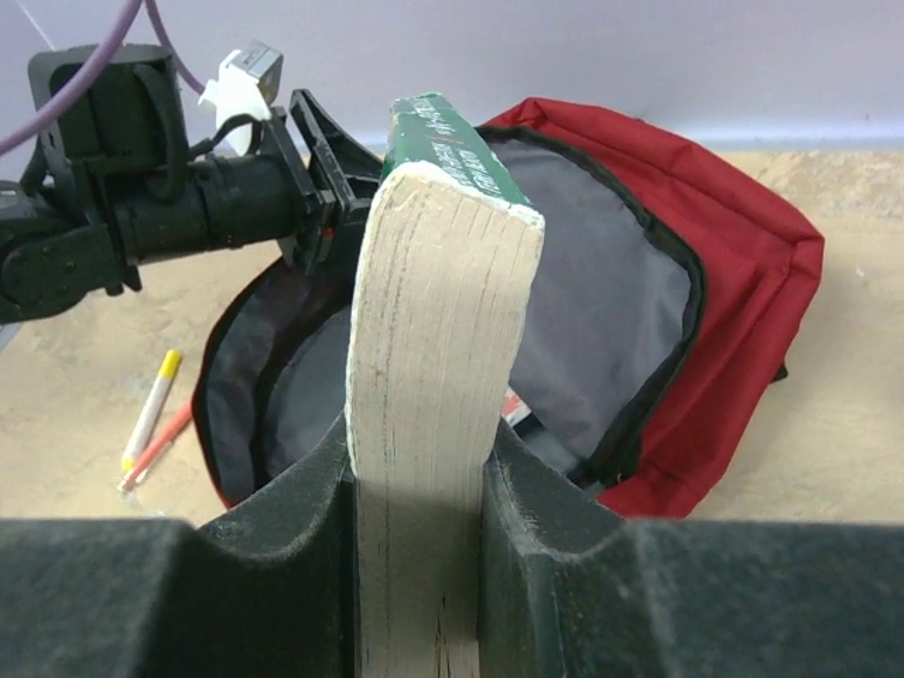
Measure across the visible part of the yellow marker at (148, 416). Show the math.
Physical size ~ 12.3 cm
Endpoints: (125, 471), (177, 350)
Apparent size = sqrt((177 - 125)**2 + (471 - 350)**2) = 132 px
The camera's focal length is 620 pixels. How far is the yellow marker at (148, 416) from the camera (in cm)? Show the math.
Distance = focal length * physical size / apparent size = 620 * 12.3 / 132 = 57.8 cm
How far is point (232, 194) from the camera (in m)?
0.361
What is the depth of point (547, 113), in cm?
52.6
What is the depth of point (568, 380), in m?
0.385
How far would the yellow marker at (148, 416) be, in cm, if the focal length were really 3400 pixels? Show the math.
Distance = focal length * physical size / apparent size = 3400 * 12.3 / 132 = 316.8 cm
